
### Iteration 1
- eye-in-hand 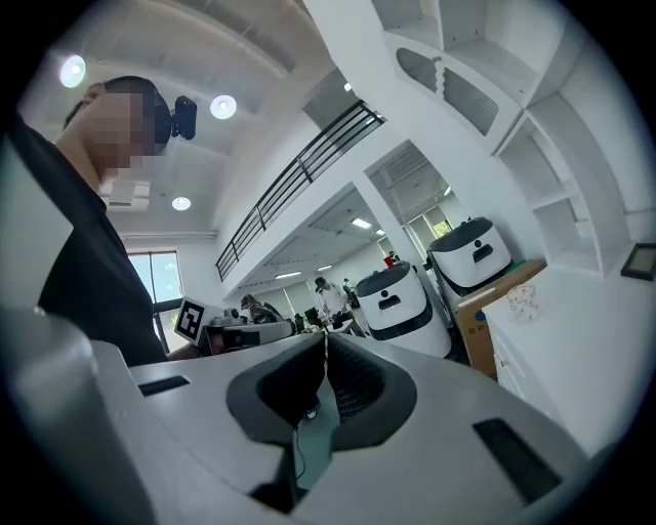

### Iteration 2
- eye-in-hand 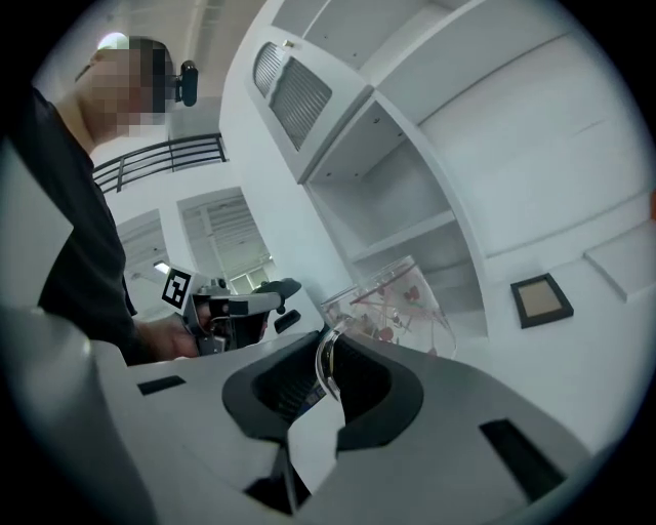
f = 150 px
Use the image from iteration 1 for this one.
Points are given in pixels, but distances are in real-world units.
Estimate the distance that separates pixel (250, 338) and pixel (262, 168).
14 feet
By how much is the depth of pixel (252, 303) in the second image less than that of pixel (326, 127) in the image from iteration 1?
7 feet
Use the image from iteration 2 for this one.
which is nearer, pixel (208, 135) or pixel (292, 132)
pixel (292, 132)
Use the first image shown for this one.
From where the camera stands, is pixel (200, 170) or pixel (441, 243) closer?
pixel (441, 243)
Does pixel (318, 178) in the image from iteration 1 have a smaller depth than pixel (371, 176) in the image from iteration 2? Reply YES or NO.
NO
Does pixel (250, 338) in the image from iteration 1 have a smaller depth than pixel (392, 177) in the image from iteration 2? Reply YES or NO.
YES
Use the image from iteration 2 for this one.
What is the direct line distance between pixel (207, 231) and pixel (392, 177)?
10 feet
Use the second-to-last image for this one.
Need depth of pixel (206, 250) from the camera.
15 feet
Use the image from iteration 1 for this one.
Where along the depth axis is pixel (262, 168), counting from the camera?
11 feet
